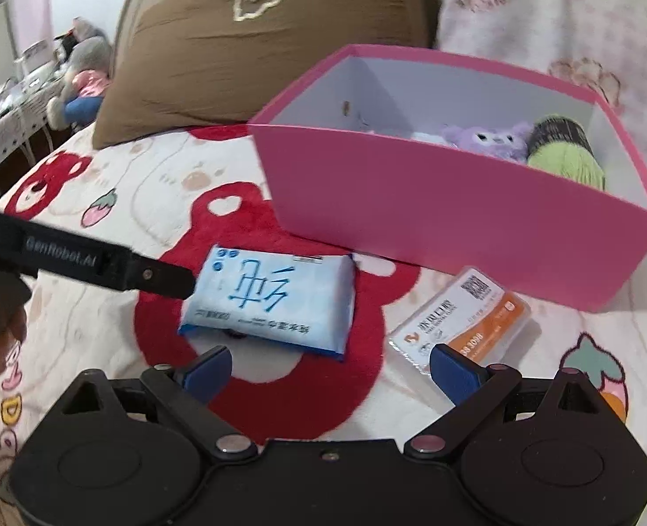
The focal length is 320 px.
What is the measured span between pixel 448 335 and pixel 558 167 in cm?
18.0

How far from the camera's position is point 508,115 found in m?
0.292

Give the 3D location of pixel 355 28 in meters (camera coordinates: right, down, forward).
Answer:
(0.038, -0.289, 0.328)

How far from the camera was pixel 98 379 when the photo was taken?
7.2cm

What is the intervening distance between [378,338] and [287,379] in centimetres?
6.7

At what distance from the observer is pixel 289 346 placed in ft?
0.721

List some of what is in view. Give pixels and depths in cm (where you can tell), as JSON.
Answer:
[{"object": "clear case", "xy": [465, 318]}, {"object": "blue tissue pack", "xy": [271, 300], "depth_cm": 22.6}, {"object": "purple plush", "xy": [487, 139], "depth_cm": 28.7}, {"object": "green yarn ball", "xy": [562, 157], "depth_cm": 21.6}, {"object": "pink box", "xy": [443, 216], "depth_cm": 20.0}, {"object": "brown pillow", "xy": [253, 62], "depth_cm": 38.9}]

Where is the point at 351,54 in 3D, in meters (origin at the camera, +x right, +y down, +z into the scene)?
(0.030, -0.235, 0.316)

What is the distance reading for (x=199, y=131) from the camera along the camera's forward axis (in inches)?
18.25

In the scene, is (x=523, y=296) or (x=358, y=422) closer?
(x=358, y=422)

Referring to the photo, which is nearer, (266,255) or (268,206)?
(266,255)

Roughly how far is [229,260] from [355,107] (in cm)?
24.9

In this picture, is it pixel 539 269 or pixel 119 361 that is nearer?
pixel 539 269

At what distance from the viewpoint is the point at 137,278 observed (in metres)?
0.160

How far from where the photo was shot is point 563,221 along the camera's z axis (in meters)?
0.156

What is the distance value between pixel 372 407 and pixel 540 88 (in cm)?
34.0

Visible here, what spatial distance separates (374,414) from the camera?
18.3 cm

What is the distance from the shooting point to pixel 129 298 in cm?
25.9
